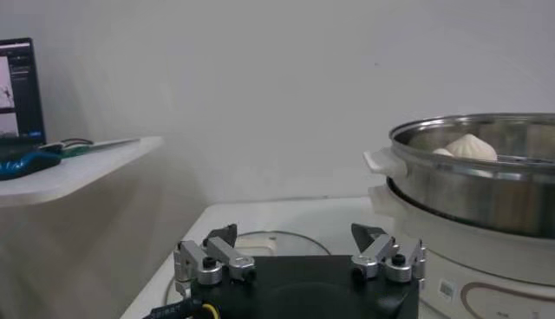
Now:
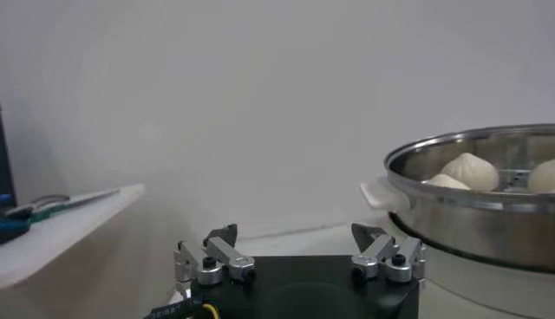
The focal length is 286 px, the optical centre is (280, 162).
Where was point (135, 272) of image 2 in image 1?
[146, 220]
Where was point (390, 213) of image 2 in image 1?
[388, 179]
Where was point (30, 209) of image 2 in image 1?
[60, 146]
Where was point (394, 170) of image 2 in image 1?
[398, 140]
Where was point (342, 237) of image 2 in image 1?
[342, 207]
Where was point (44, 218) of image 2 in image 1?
[72, 156]
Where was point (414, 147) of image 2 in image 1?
[420, 125]
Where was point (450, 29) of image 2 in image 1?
[475, 14]
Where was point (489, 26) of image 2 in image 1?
[516, 14]
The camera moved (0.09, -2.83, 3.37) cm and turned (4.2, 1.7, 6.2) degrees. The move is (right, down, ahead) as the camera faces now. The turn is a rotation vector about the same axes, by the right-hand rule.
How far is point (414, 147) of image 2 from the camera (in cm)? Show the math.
Same point in image 1: (420, 125)
Lens distortion: small
Without the rotation = (420, 125) rotated by (-4.2, -1.7, -6.2) degrees = (405, 132)
Disparity in y = 132 − 147 = -15 px
Pixels from centre = 132 − 162 = -30 px
Depth = (focal length × move down − pixels from centre × move ahead) / disparity = (286 × (-2.83) − (-30) × 3.37) / (-15) = (-809.38 − (-101.1)) / (-15) = -708.28 / (-15) = 47.2 cm
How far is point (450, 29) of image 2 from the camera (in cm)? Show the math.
Same point in image 1: (475, 14)
Lens distortion: small
Without the rotation = (475, 14) rotated by (-4.2, -1.7, -6.2) degrees = (441, 24)
Disparity in x = 441 − 450 = -9 px, too small to triangulate
Depth ≈ 60.1 cm
